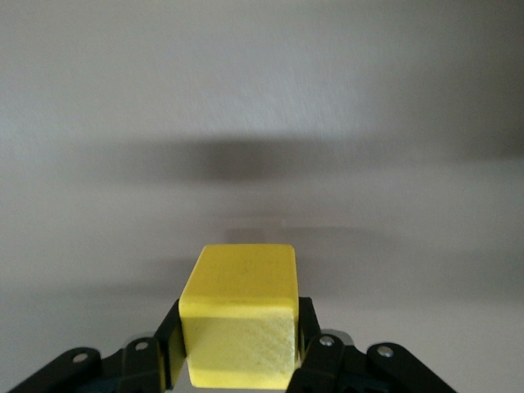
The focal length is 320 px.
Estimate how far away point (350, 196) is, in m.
0.209
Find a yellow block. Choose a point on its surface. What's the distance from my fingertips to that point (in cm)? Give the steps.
Where the fingertips would meet: pixel (243, 313), depth ≈ 16.4 cm
Yellow block: pixel (239, 299), depth ≈ 13.1 cm
Forward = object depth − fingertip depth = 13.1 − 16.4 = -3.3 cm
Right of the fingertips ≈ 0.1 cm
Down from the fingertips ≈ -1.8 cm
Total distance = √(forward² + right² + down²) = √((-3.3)² + 0.1² + (-1.8)²) = 3.8 cm
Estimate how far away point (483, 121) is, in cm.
19.6
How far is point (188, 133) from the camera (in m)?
0.206
